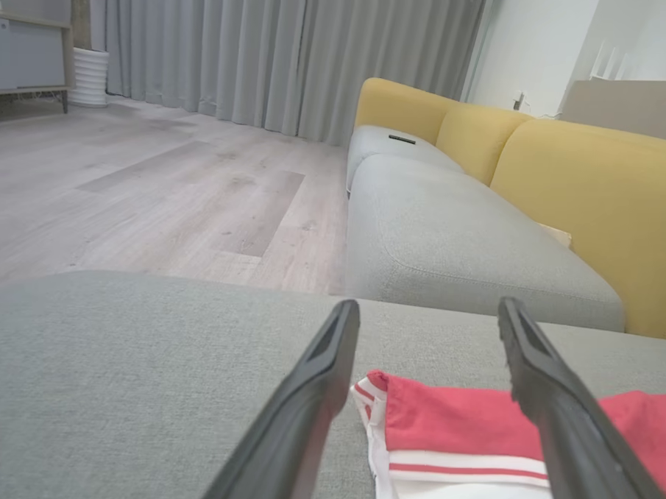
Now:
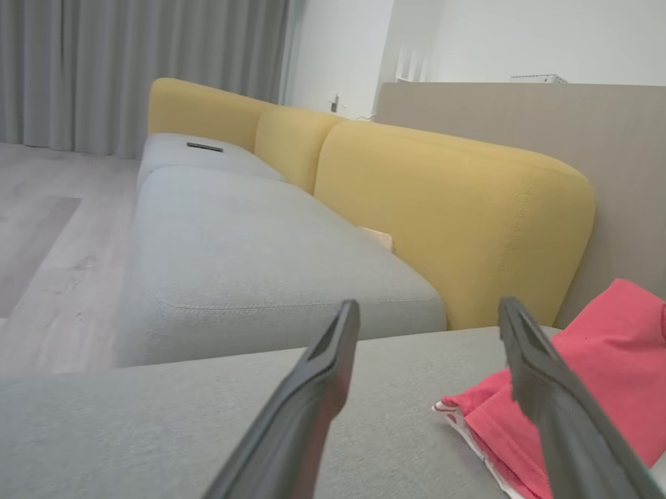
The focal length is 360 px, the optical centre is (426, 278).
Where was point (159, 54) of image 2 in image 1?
[369, 57]
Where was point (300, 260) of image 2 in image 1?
[496, 245]
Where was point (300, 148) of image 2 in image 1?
[483, 143]
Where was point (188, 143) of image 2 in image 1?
[389, 135]
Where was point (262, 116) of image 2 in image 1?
[448, 113]
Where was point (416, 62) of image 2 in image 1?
[614, 60]
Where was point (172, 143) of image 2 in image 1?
[377, 134]
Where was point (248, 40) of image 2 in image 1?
[443, 42]
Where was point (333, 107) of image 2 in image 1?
[516, 104]
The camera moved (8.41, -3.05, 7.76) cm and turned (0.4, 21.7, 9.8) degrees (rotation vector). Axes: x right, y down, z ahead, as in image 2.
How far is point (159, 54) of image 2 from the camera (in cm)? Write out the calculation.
In image 1: (369, 57)
Lens distortion: too large to triangulate
Depth ≈ 272.5 cm
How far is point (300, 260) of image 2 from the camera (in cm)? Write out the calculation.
In image 1: (496, 245)
Lens distortion: small
Corrected for the turn = (496, 245) rotated by (-0.4, -21.7, -9.8) degrees = (352, 248)
Parallax in x = 352 - 300 = 52 px
Pixels from centre = 352 - 426 = -74 px
Depth = (focal length * move right - pixels from centre * move ahead) / parallax = (360 * 8.41 - (-74) * 7.76) / 52 = (3027.6 - (-574.24)) / 52 = 3601.84 / 52 = 69.3 cm
